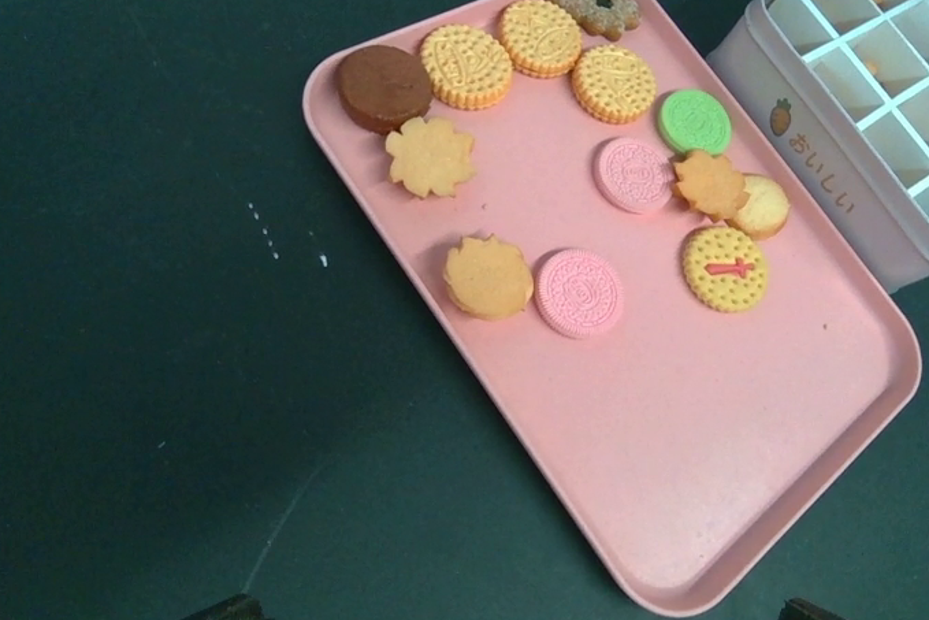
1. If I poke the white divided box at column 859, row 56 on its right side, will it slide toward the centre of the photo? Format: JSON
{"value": "yes"}
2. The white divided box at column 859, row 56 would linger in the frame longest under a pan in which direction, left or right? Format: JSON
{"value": "right"}
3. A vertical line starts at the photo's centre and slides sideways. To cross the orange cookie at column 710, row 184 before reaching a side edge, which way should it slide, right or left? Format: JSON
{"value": "right"}
